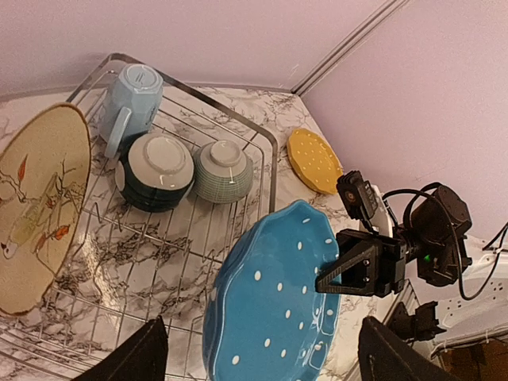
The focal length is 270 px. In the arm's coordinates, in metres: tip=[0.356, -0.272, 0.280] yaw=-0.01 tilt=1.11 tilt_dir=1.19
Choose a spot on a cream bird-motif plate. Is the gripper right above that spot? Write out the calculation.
Cream bird-motif plate: pixel (44, 163)
Where the gripper would land: (133, 333)
Error right in the image ≈ -0.139 m
Error up in the image ≈ 0.125 m
Image right, in the arm's axes = (cos(yaw), sin(yaw)) = (cos(-0.01), sin(-0.01)) = (1.000, -0.010)
Image up, in the arm's axes = (-sin(yaw), cos(yaw)) = (0.010, 1.000)
Move = error right · image right + error up · image up = -0.139 · (1.000, -0.010) + 0.125 · (0.010, 1.000) = (-0.138, 0.126) m
New position = tip + move = (0.356, -0.272) + (-0.138, 0.126) = (0.218, -0.146) m
Length of the move = √((-0.138)² + 0.126²) = 0.187 m
Lined up (within 0.02 m)? 0.187 ≥ 0.02, so no
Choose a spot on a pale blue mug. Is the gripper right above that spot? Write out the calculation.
Pale blue mug: pixel (131, 103)
Where the gripper would land: (133, 333)
Error right in the image ≈ -0.081 m
Error up in the image ≈ 0.249 m
Image right, in the arm's axes = (cos(yaw), sin(yaw)) = (cos(-0.01), sin(-0.01)) = (1.000, -0.010)
Image up, in the arm's axes = (-sin(yaw), cos(yaw)) = (0.010, 1.000)
Move = error right · image right + error up · image up = -0.081 · (1.000, -0.010) + 0.249 · (0.010, 1.000) = (-0.079, 0.250) m
New position = tip + move = (0.356, -0.272) + (-0.079, 0.250) = (0.277, -0.022) m
Length of the move = √((-0.079)² + 0.250²) = 0.262 m
Lined up (within 0.02 m)? 0.262 ≥ 0.02, so no
